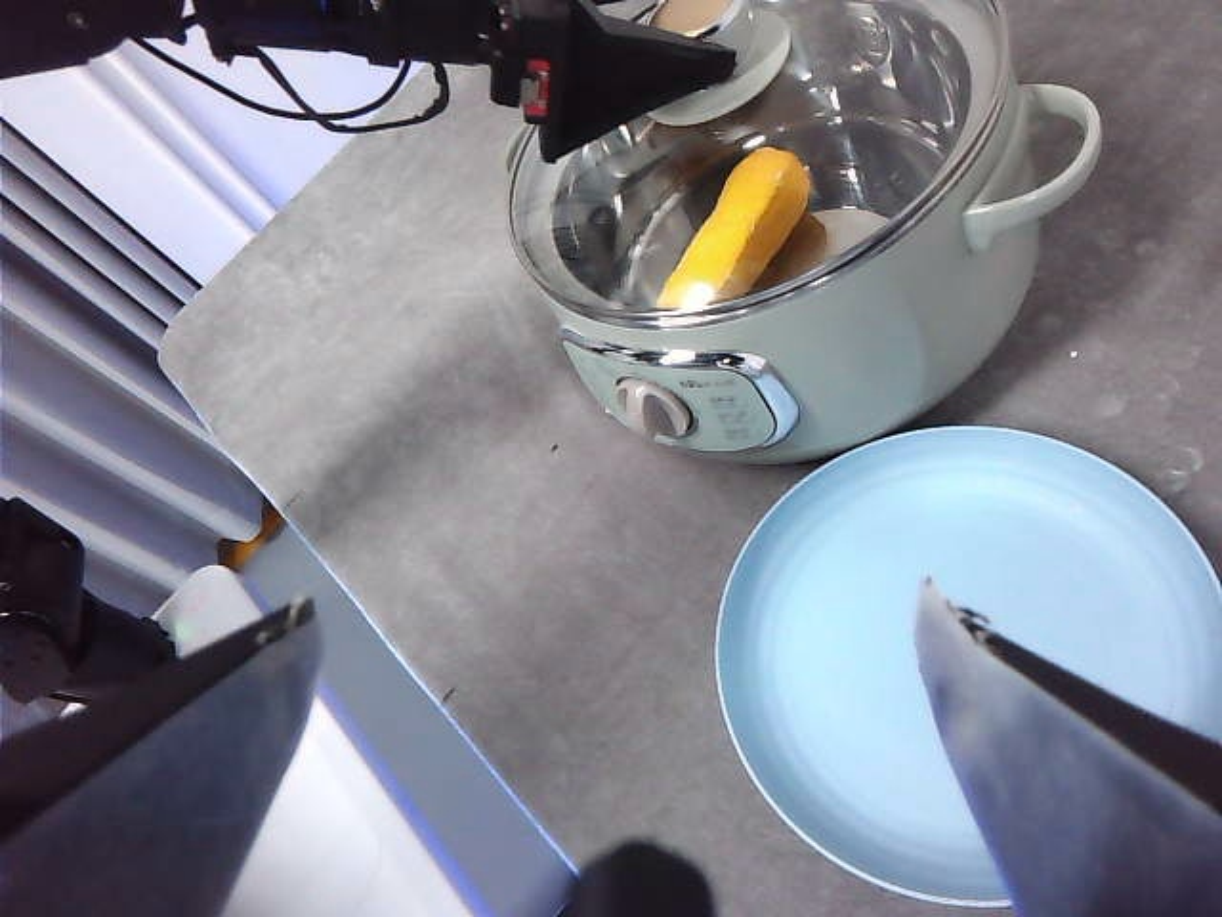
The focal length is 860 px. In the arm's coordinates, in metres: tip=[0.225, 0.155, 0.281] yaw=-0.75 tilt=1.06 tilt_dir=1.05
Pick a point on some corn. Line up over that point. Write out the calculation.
Corn: pixel (743, 228)
Going straight down, the gripper lands at: (873, 915)
Gap right in the picture ≈ -0.003 m
Gap up in the picture ≈ 0.299 m
Picture right, in the arm's axes = (cos(yaw), sin(yaw)) = (cos(-0.75), sin(-0.75)) = (0.732, -0.682)
Picture up, in the arm's axes = (-sin(yaw), cos(yaw)) = (0.682, 0.732)
Move = gap right * picture right + gap up * picture up = -0.003 * (0.732, -0.682) + 0.299 * (0.682, 0.732) = (0.202, 0.221) m
Target = tip + move = (0.225, 0.155) + (0.202, 0.221) = (0.427, 0.376) m
Distance to move = sqrt(0.202^2 + 0.221^2) = 0.299 m
Lined up before moving (within 0.02 m)? 0.299 >= 0.02, so no
